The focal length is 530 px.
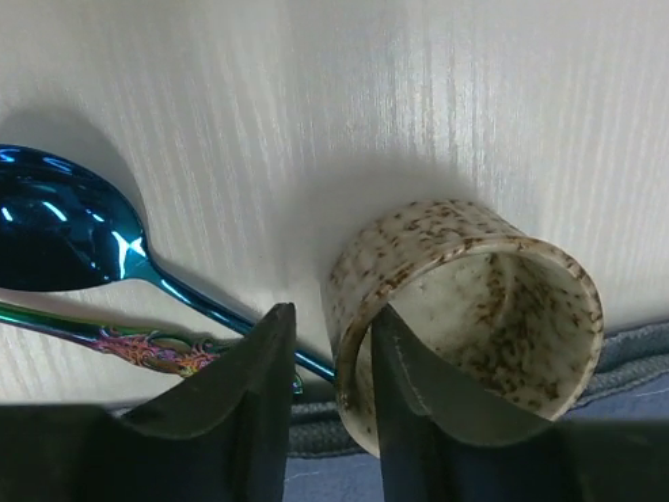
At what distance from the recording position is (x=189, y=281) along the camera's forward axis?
0.494 feet

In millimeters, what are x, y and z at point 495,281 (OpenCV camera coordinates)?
(49, 9, 161)

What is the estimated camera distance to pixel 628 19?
0.141 m

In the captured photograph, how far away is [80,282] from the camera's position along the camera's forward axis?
13.7 centimetres

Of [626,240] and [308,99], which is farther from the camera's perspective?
[626,240]

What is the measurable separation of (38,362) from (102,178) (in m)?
0.062

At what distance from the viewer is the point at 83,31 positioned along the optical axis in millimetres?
119

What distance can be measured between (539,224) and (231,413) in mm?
123

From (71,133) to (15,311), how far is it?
5.2 cm

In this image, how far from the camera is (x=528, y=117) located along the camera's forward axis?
14.8cm

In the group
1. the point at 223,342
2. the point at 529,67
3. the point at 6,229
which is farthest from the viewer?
the point at 223,342

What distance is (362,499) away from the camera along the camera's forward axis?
20.1 centimetres

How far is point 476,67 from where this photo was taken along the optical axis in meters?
0.139

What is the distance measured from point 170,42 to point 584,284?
113 mm

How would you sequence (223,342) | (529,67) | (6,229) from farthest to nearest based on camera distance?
(223,342), (529,67), (6,229)

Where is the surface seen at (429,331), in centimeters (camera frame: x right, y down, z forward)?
(3.0, 2.5, 16.6)

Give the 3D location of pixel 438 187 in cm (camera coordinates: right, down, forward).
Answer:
(3.0, -1.8, 15.2)

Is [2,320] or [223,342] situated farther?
[223,342]

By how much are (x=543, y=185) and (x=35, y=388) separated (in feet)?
0.535

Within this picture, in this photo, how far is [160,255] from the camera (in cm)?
14.5

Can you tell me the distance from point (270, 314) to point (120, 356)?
5.5 centimetres

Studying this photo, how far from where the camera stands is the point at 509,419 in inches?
2.83

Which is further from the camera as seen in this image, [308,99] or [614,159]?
[614,159]
